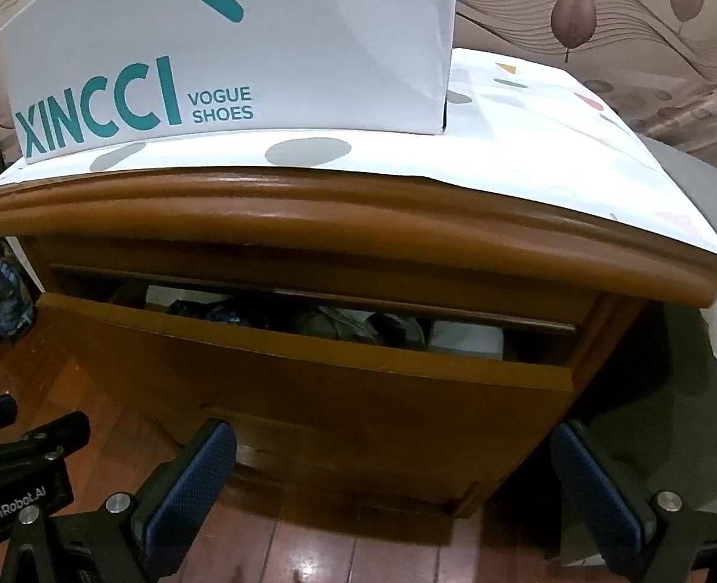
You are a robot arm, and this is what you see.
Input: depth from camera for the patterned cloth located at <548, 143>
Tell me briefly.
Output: About 145 millimeters.
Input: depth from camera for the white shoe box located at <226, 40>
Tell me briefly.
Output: About 122 millimeters.
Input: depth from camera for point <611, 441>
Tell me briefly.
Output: About 275 millimeters.
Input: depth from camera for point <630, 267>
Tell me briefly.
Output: About 106 millimeters.
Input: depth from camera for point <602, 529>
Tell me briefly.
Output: About 61 millimeters.
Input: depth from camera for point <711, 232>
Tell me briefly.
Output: About 101 millimeters.
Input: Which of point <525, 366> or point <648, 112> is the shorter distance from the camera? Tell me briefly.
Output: Point <525, 366> is closer.
